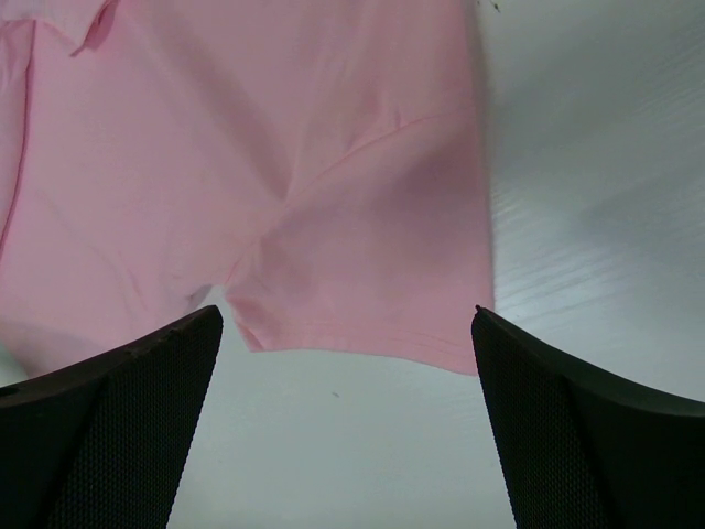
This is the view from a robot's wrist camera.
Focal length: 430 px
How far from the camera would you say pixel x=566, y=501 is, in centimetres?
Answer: 8.0 cm
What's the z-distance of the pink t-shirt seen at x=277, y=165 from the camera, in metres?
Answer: 0.225 m
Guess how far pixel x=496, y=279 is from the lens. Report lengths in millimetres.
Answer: 200 mm
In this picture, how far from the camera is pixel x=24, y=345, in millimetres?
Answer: 450 mm
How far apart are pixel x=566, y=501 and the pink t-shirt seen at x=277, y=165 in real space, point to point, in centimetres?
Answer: 19.2 cm
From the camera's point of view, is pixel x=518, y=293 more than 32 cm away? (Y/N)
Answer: N
